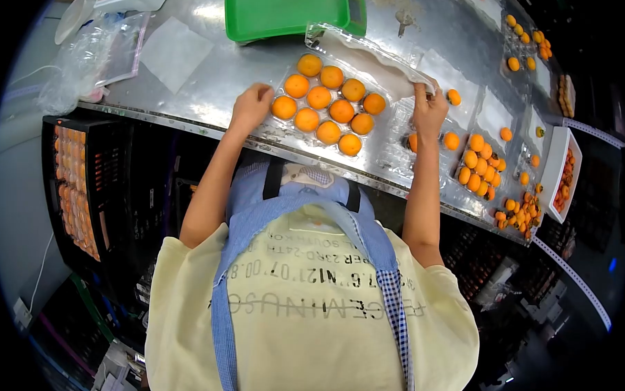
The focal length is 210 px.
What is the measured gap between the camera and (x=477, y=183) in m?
0.49

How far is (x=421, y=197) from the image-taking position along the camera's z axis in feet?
1.15

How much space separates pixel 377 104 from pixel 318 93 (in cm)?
12.9

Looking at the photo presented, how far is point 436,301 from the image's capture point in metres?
0.21

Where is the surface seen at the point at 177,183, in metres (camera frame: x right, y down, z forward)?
(-0.532, -0.050, 0.716)

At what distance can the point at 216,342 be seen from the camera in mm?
132

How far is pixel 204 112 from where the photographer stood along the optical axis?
415mm

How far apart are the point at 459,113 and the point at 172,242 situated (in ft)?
2.24

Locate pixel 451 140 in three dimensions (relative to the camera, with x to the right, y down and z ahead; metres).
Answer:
(0.352, -0.139, 0.441)

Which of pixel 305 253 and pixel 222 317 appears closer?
pixel 222 317

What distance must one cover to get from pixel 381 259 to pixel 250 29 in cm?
40.7

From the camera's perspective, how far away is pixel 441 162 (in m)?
0.50

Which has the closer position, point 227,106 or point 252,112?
point 252,112

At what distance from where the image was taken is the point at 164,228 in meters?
0.77

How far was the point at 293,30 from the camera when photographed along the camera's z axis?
282mm

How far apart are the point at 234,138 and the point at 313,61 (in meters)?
0.22

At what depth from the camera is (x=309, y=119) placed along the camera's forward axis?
16.12 inches

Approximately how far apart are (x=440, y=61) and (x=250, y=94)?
467mm

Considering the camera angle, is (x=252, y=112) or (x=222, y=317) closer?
(x=222, y=317)

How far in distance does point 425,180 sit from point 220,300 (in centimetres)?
36.0

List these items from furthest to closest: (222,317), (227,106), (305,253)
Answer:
(227,106)
(305,253)
(222,317)

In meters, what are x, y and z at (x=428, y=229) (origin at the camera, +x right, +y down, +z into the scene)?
(0.212, 0.061, 0.346)

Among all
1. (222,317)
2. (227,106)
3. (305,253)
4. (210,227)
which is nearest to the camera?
(222,317)
